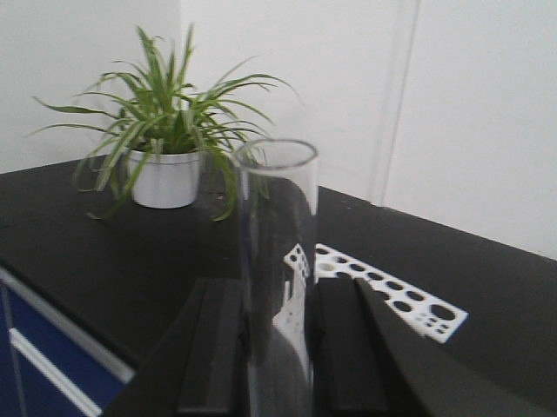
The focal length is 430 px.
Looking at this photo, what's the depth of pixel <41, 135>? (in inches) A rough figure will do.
Its depth is about 43 inches.
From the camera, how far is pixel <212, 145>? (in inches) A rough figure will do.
36 inches.
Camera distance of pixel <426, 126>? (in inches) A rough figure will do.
About 39 inches from the camera.
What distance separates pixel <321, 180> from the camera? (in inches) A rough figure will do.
46 inches or so.
